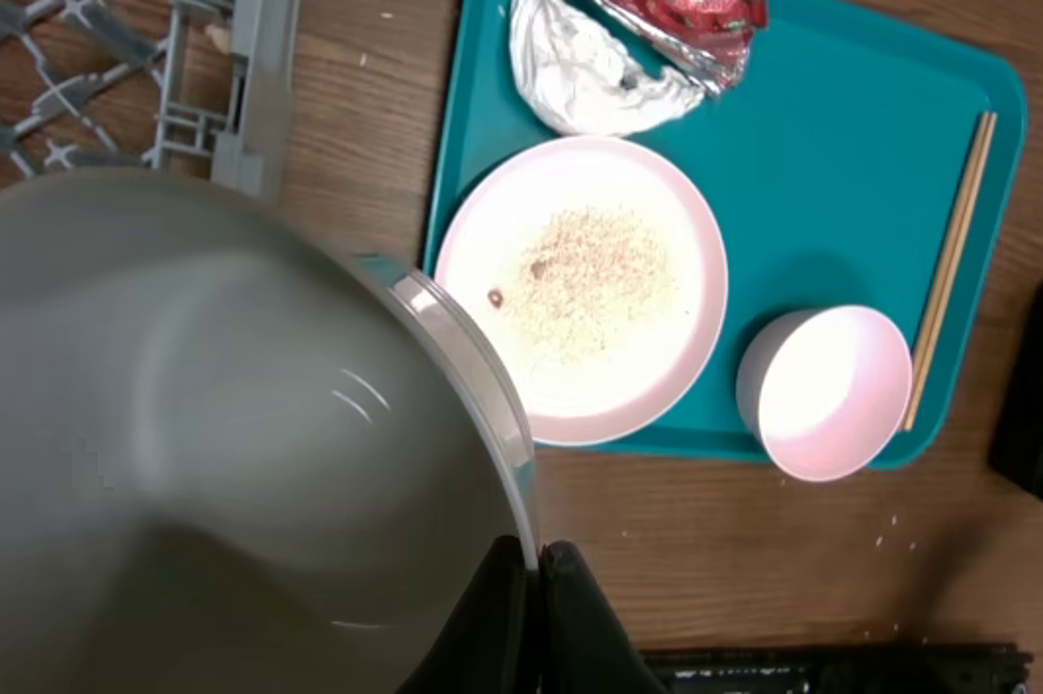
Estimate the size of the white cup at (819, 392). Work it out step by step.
Actual size ≈ 11.9 cm
Edges: (736, 392), (908, 392)
Size in pixels = 908 - 736 = 172 px
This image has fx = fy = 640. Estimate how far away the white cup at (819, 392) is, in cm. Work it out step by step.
Depth = focal length · actual size / size in pixels = 640 · 11.9 / 172 = 44.3 cm
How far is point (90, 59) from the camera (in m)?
0.304
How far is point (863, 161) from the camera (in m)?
0.439
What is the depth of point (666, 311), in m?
0.413
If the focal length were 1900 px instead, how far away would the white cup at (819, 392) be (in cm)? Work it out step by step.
Depth = focal length · actual size / size in pixels = 1900 · 11.9 / 172 = 131.5 cm
